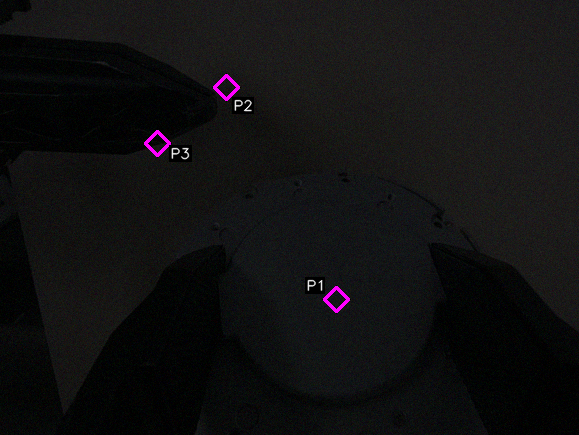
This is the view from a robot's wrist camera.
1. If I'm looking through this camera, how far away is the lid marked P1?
9 centimeters
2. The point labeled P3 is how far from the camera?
11 centimeters
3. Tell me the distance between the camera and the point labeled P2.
20 centimeters
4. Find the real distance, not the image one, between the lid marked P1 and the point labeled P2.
15 centimeters
